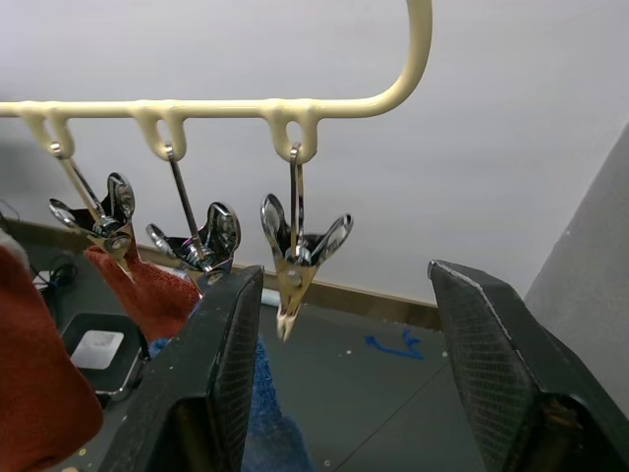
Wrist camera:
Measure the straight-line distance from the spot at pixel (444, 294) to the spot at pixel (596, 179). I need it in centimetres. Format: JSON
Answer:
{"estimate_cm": 80.9}
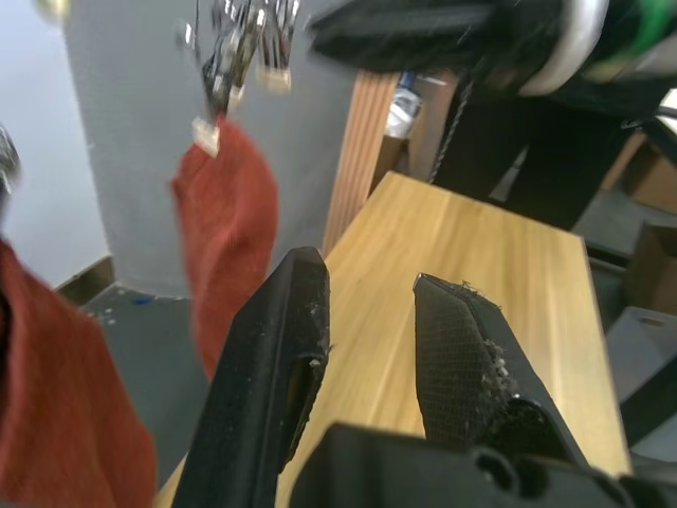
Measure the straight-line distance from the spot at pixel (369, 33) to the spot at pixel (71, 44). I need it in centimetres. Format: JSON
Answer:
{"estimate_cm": 88.9}
